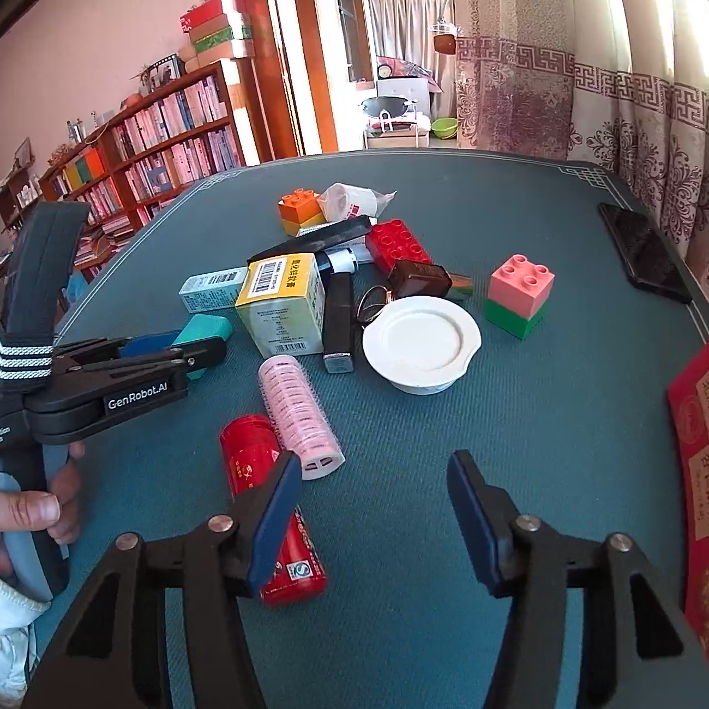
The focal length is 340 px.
To pick up the pink hair roller at (x=299, y=419), how wide is it across?
Edge to edge, the pink hair roller at (x=299, y=419) spans 2.6 centimetres.
Estimate the distance that separates the pink hair roller at (x=299, y=419) and the red cylindrical tube at (x=250, y=449).
From the pink hair roller at (x=299, y=419) to the red cylindrical tube at (x=250, y=449) it is 2.8 centimetres.
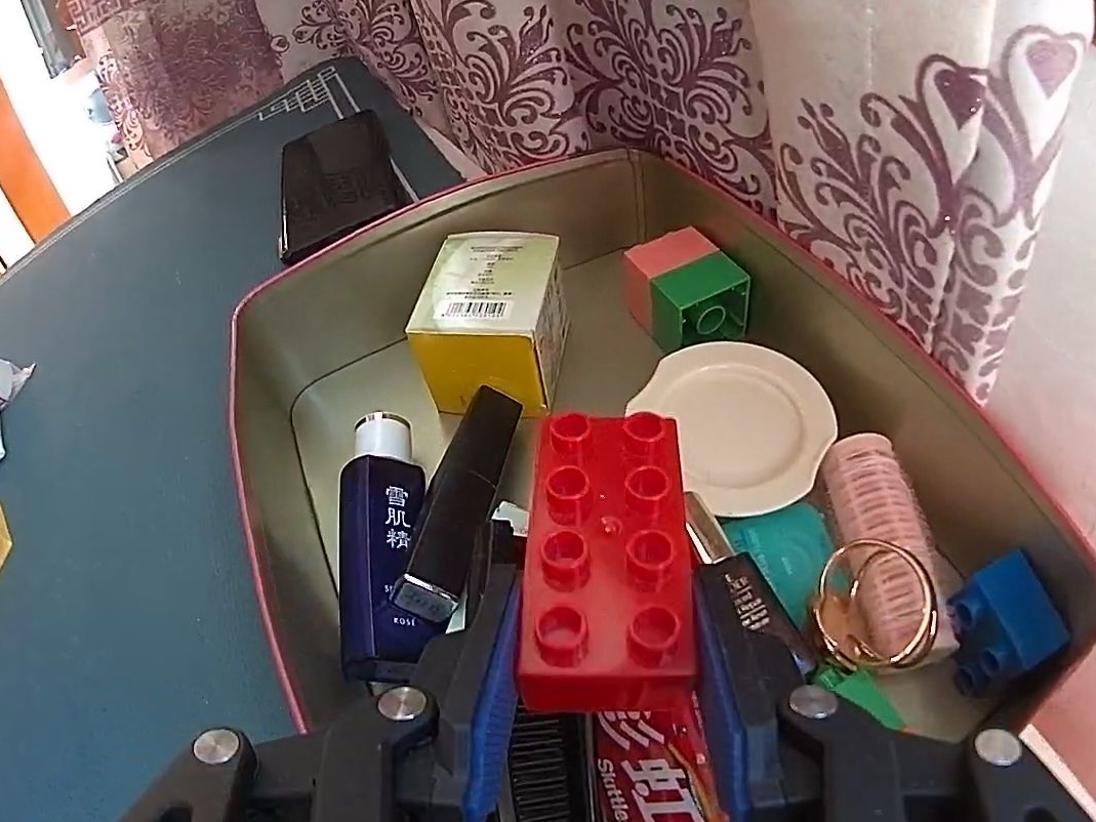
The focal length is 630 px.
To pick up the red block at (x=607, y=631), how wide is it across?
Edge to edge, the red block at (x=607, y=631) spans 3.0 centimetres.
Estimate the distance that separates the white plate at (x=756, y=419) and the yellow box at (x=488, y=318).
From the white plate at (x=756, y=419) to the yellow box at (x=488, y=318) it is 9.1 centimetres.
